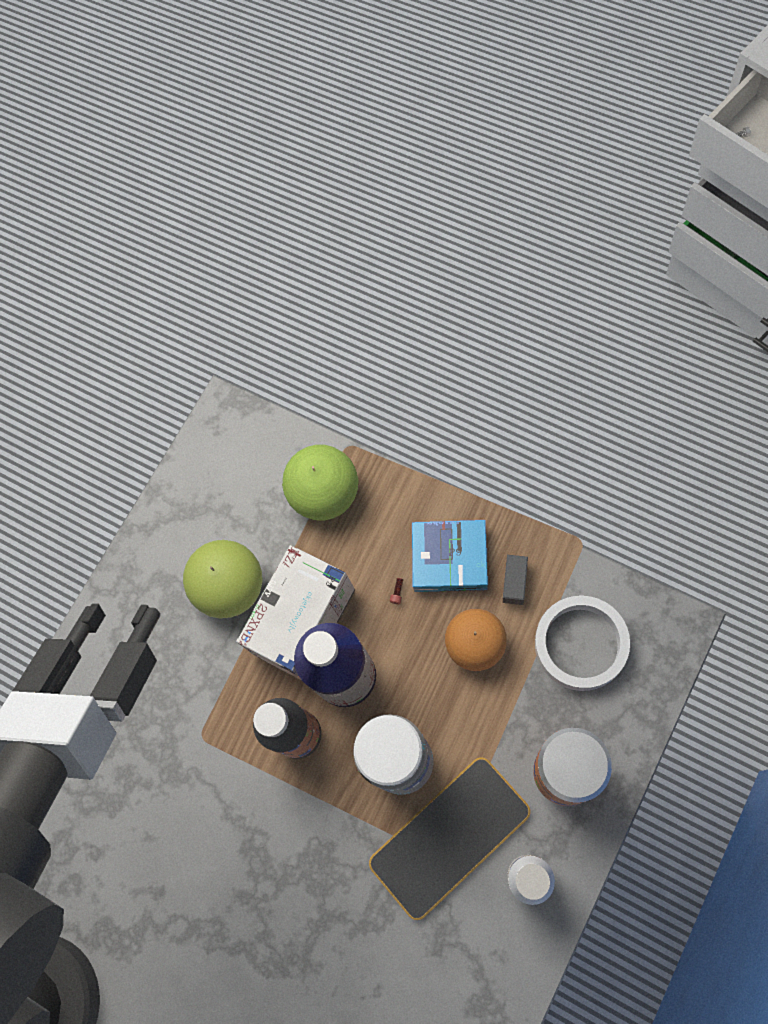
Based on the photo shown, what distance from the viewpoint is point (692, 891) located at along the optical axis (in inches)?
70.39

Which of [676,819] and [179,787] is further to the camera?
[676,819]

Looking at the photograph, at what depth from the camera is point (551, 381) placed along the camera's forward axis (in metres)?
2.11

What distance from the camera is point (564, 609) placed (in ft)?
3.49

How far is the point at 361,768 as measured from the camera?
90.8 centimetres

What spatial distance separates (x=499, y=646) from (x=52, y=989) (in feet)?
1.79

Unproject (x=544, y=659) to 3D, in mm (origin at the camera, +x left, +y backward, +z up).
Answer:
(-165, -1048, -152)

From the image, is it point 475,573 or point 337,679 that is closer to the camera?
point 337,679

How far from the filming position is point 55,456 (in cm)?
216.9

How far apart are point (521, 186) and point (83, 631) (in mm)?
1768

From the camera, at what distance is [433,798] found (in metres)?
1.03

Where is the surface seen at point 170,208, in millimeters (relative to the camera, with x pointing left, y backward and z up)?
(488, -2330, 694)

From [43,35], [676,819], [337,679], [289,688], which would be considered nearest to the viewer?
[337,679]

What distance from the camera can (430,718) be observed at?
106.5 cm

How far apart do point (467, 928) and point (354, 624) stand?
32.6 centimetres

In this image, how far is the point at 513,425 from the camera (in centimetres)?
208.6

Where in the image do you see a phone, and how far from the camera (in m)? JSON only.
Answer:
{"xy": [449, 838], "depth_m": 1.019}

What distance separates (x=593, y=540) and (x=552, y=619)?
0.96 m

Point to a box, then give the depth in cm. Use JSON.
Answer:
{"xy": [449, 556], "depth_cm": 108.9}
